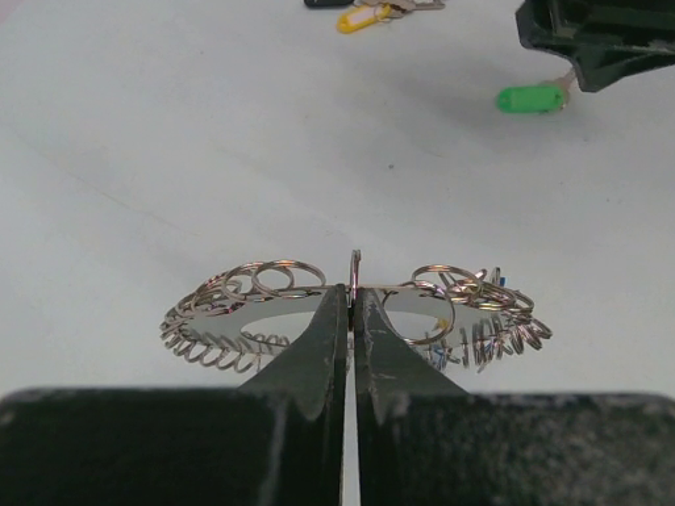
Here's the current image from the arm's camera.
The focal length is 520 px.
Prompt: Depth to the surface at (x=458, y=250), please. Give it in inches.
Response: 14.2

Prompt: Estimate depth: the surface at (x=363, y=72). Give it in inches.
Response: 16.8

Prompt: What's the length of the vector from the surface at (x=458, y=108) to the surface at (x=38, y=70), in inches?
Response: 16.1

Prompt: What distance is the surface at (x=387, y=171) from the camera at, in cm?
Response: 39.3

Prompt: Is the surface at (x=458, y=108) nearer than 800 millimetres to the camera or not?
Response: yep

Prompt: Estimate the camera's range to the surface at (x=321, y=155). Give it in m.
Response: 0.410

